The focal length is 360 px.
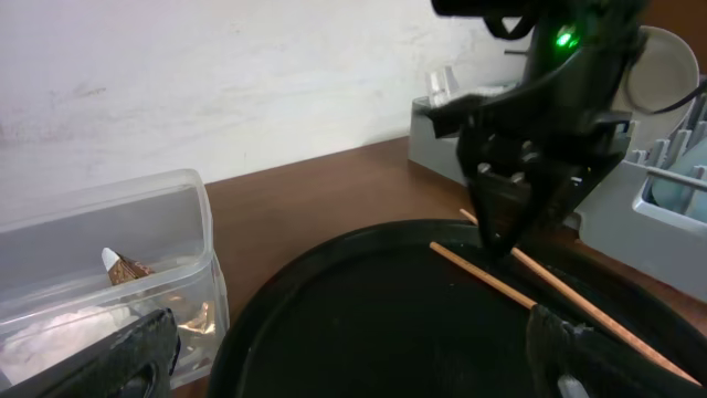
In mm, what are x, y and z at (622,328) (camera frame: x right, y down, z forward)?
(217, 104, 288)

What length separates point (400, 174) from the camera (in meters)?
0.60

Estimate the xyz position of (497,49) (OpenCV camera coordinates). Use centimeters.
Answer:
(31.5, -33.2, 78.5)

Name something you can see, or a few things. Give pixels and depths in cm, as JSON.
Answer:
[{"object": "round tray", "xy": [365, 322], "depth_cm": 32.1}, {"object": "chopsticks", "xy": [497, 284], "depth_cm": 34.6}, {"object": "tub", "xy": [201, 296], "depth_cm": 27.0}]

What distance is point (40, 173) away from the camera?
49.7 centimetres

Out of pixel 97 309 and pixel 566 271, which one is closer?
pixel 97 309

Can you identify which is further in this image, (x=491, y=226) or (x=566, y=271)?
(x=566, y=271)

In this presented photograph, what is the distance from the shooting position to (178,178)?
0.37 m

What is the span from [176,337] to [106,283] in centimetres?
36.8

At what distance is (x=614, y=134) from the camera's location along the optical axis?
0.744 ft

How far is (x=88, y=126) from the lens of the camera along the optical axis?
0.50 meters

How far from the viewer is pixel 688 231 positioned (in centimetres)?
31.7

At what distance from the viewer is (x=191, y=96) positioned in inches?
21.56

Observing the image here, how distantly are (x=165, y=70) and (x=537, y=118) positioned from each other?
0.51m

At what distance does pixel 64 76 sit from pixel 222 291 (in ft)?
1.26

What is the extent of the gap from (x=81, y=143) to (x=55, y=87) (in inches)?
3.03

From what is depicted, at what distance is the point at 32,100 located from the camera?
0.46 meters

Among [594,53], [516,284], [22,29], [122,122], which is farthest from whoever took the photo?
[122,122]
